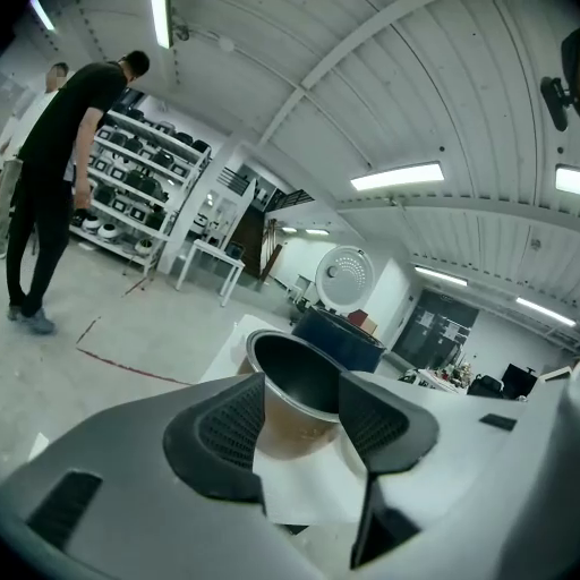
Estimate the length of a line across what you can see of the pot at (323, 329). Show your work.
True size ≈ 24.1 cm
Opposite edges: (302, 316), (377, 363)
Apparent size = √((377 − 302)² + (363 − 316)²) = 89 px
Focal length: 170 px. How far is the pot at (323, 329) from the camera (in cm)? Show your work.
Distance from the camera = focal length × true size / apparent size = 170 × 24.1 / 89 = 46.0 cm
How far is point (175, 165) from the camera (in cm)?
172.8
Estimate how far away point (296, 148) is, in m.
2.39
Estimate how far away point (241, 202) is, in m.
4.45
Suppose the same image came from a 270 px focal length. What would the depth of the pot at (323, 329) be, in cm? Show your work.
Distance from the camera = focal length × true size / apparent size = 270 × 24.1 / 89 = 73.1 cm
